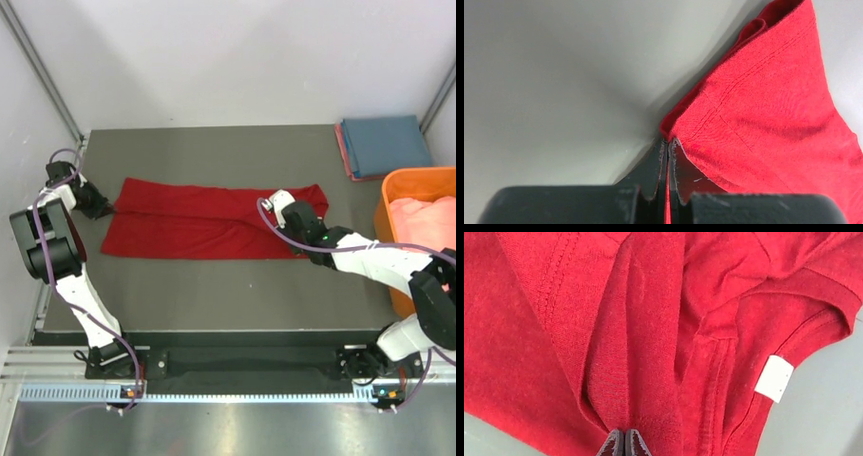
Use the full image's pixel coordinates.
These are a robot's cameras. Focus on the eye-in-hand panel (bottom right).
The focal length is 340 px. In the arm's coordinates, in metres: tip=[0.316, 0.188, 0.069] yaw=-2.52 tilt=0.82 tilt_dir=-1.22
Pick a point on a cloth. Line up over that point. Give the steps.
Cloth: pixel (617, 283)
Spot straight below the gripper: (614, 427)
Error right in the picture ≈ 0.002 m
Error up in the picture ≈ 0.070 m
Picture right, in the arm's axes = (cos(yaw), sin(yaw)) = (cos(-2.52), sin(-2.52)) = (-0.813, -0.582)
Picture up, in the arm's axes = (-sin(yaw), cos(yaw)) = (0.582, -0.813)
Move = error right × picture right + error up × picture up = 0.002 × (-0.813, -0.582) + 0.070 × (0.582, -0.813) = (0.039, -0.058) m
Target = tip + move = (0.316, 0.188) + (0.039, -0.058) = (0.355, 0.130) m
Length of the move = √(0.039² + (-0.058)²) = 0.070 m
Lined up already (within 0.02 m)? 0.070 ≥ 0.02, so no
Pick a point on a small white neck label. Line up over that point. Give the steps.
Small white neck label: pixel (775, 378)
Spot straight below the gripper: (614, 427)
Error right in the picture ≈ 0.111 m
Error up in the picture ≈ 0.021 m
Picture right, in the arm's axes = (cos(yaw), sin(yaw)) = (cos(-2.52), sin(-2.52)) = (-0.813, -0.582)
Picture up, in the arm's axes = (-sin(yaw), cos(yaw)) = (0.582, -0.813)
Move = error right × picture right + error up × picture up = 0.111 × (-0.813, -0.582) + 0.021 × (0.582, -0.813) = (-0.078, -0.082) m
Target = tip + move = (0.316, 0.188) + (-0.078, -0.082) = (0.238, 0.106) m
Length of the move = √((-0.078)² + (-0.082)²) = 0.113 m
Lined up already (within 0.02 m)? 0.113 ≥ 0.02, so no
